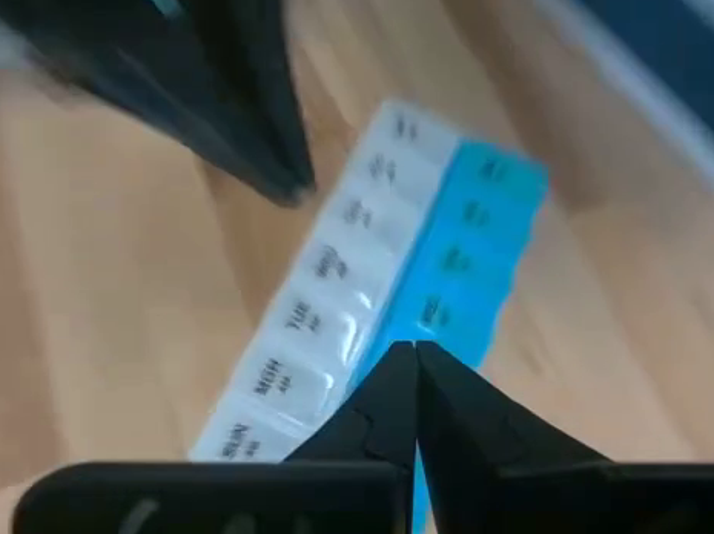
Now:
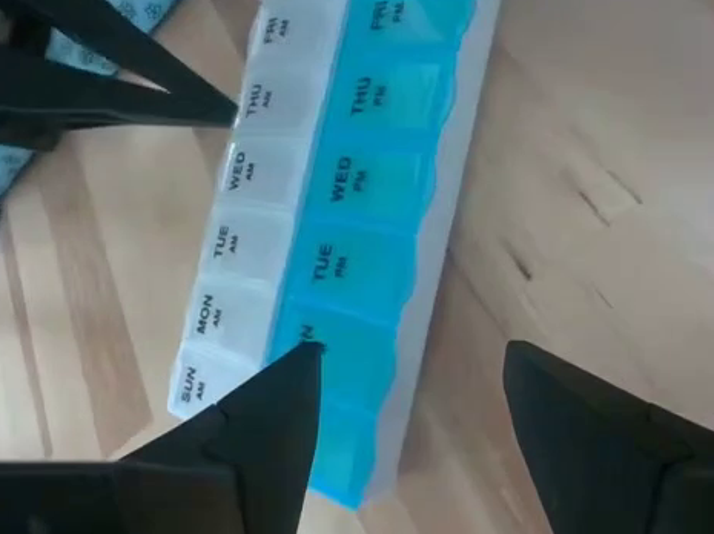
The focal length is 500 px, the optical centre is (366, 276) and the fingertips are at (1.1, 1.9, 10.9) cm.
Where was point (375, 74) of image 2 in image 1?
[461, 248]
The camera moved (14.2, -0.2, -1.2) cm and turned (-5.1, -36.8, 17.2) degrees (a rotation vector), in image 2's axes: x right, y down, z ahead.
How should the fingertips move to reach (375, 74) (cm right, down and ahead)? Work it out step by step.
In image 1: (461, 248)
Lens distortion: small
Corrected for the turn = (461, 248) rotated by (5.1, 36.8, -17.2) degrees = (880, 76)
Parallax in x = 880 - 375 = 505 px
Pixels from centre = 880 - 366 = 514 px
Depth = (focal length × move right - pixels from centre × move ahead) / parallax = (500 × 14.2 - 514 × (-1.2)) / 505 = (7100 - (-616.8)) / 505 = 7716.8 / 505 = 15.3 cm
Right of the camera = (x - centre x) × depth / focal length = (375 - 366) × 15.3 / 500 = 0.3 cm
Down from the camera = (y - centre y) × depth / focal length = (74 - 276) × 15.3 / 500 = -6.2 cm
From the fingertips = (right, down, depth) - fingertips = (0.3, -6.2, 15.3) - (1.1, 1.9, 10.9) = (-0.8, -8.1, 4.4) cm
If I closed now, would that point be between the fingertips? no
